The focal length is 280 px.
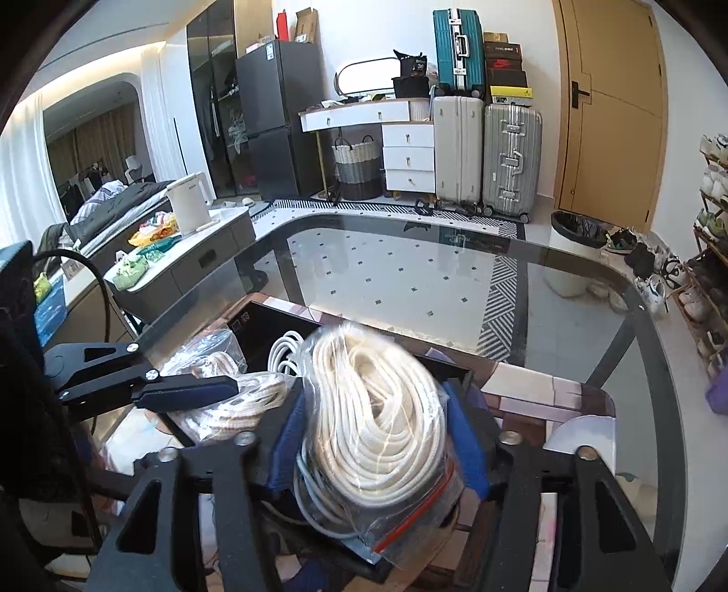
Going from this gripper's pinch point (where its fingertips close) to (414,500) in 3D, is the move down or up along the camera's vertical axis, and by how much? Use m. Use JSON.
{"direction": "down", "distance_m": 0.028}

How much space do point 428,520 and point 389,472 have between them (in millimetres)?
33

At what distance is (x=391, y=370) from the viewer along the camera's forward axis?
105mm

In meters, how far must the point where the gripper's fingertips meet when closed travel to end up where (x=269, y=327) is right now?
0.13

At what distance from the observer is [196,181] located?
913mm

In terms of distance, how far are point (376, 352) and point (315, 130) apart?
240.1cm

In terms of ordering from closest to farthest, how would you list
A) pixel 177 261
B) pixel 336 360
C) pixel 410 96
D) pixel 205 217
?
pixel 336 360 < pixel 177 261 < pixel 205 217 < pixel 410 96

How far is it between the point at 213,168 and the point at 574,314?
11.560 ft

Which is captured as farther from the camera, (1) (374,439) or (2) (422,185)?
(2) (422,185)

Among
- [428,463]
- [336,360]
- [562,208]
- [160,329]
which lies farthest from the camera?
[562,208]

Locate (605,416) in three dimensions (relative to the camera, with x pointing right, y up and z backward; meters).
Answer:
(0.217, -0.095, -0.185)

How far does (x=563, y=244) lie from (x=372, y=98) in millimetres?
1695

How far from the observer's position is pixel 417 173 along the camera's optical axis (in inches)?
71.08

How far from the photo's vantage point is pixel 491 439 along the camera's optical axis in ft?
0.22

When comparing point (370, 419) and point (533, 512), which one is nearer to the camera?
point (533, 512)

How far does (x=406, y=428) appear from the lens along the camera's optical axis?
0.298ft

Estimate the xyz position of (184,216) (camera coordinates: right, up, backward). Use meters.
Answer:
(-0.824, 0.429, -0.940)

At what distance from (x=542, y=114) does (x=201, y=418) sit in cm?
239.0

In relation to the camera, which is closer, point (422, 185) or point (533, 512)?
point (533, 512)

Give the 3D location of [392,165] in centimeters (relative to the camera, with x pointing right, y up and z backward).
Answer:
(11.7, 110.2, -185.1)

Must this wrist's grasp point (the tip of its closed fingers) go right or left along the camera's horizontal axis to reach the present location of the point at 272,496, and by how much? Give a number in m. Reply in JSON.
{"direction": "left", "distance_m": 0.025}

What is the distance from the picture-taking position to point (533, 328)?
289 mm

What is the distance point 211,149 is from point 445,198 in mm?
2612

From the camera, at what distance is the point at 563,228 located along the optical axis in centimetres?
90.2

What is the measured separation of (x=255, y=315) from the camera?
8.66 inches

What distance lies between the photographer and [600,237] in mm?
874

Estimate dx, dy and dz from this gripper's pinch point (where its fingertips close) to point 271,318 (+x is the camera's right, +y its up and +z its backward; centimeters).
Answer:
(-8.5, 3.4, -8.4)
